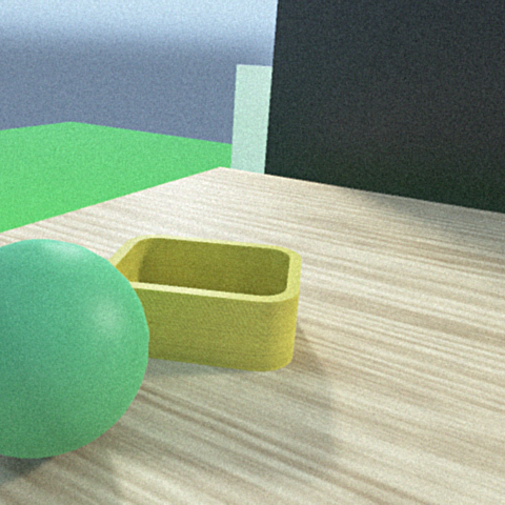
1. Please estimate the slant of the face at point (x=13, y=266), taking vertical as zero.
67 deg
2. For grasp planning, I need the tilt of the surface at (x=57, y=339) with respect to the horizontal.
63 deg
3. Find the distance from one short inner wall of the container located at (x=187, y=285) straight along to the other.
3 inches
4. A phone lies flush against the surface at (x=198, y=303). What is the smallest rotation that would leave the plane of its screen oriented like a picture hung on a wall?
0 deg
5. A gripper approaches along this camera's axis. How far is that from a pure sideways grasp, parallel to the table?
20 deg
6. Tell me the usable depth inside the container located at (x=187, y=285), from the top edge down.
1 inch
